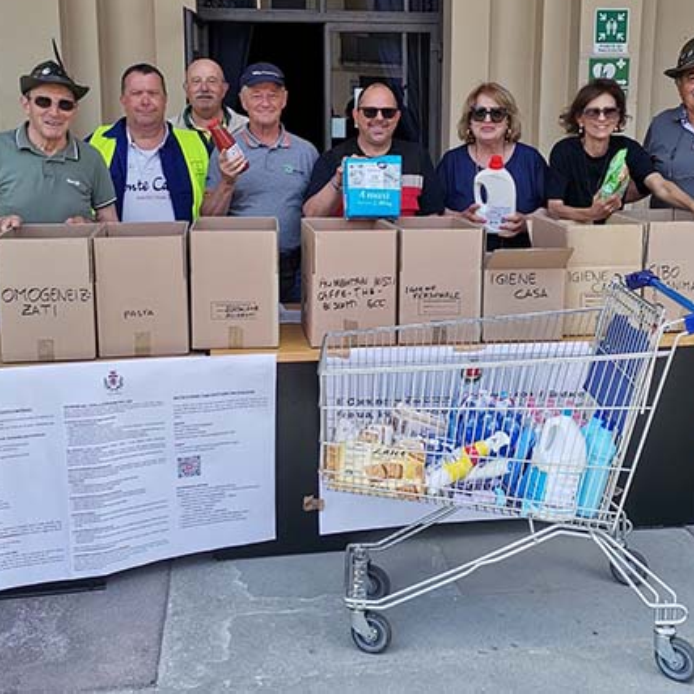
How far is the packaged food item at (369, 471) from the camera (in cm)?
251.2
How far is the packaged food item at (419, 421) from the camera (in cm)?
254.7
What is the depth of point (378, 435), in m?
2.54
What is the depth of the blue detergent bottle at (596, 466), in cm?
250.2
